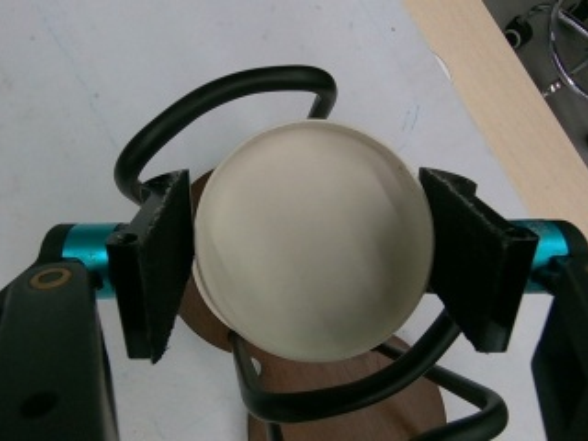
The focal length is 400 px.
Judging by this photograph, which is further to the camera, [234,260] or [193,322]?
[193,322]

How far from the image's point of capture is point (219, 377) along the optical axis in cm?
21.1

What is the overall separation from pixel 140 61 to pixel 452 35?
0.21 metres

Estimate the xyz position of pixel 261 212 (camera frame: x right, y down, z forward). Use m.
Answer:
(-0.008, -0.002, 0.094)

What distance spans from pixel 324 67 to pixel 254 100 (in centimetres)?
4.9

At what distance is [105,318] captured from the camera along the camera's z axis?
20.4 centimetres

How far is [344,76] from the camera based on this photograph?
0.25 metres

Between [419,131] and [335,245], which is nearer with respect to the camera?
[335,245]

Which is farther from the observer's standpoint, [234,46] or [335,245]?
[234,46]

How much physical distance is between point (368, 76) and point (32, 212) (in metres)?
0.21

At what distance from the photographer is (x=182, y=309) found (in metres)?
0.21

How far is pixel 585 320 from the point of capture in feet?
0.21

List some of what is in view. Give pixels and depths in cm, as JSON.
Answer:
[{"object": "top cup", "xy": [309, 243], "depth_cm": 9.4}]

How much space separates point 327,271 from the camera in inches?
3.71

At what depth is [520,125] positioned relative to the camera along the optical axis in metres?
0.29

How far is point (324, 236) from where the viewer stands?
0.10 metres

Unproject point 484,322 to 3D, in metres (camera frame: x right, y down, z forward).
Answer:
(0.038, 0.020, 0.082)
